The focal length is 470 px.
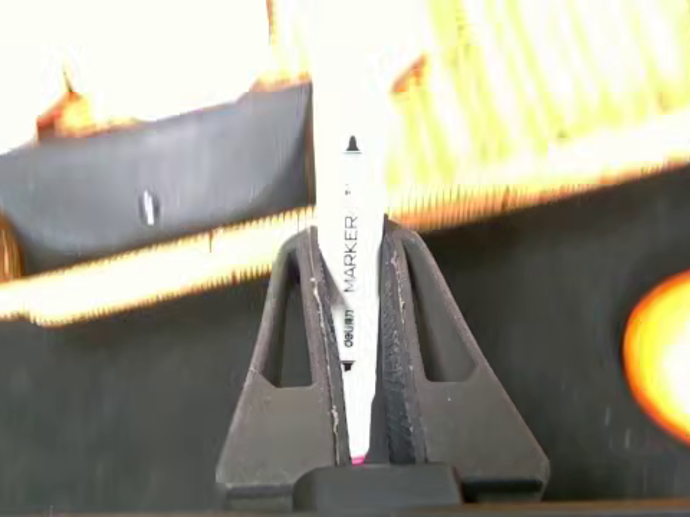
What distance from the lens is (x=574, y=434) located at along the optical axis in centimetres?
23.5

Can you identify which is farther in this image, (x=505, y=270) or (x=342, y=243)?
(x=505, y=270)

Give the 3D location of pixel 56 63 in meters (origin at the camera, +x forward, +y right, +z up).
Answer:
(0.233, -0.153, 0.103)

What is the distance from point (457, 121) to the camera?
24.9 centimetres

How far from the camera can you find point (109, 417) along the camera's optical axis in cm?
23.8

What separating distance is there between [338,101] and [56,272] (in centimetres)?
19.8

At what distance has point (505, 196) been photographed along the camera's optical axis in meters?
0.230

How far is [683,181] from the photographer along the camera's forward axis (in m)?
0.252

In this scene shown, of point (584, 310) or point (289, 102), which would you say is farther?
point (584, 310)

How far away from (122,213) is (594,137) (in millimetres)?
238

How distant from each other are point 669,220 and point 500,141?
0.094m

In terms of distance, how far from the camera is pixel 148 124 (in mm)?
210

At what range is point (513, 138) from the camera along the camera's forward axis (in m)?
0.248

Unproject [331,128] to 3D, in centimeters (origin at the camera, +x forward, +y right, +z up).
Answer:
(9.9, -0.3, 2.8)

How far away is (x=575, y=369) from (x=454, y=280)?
73 millimetres

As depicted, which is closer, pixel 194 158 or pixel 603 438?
pixel 194 158

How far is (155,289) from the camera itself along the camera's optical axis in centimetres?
23.0
